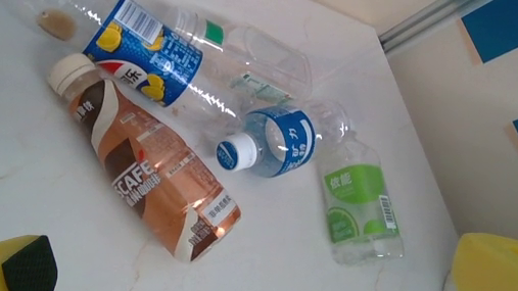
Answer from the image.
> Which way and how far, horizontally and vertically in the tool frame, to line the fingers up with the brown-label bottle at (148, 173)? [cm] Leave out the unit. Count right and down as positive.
-6.5, 7.9
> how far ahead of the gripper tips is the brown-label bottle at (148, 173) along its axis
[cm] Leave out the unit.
14.5
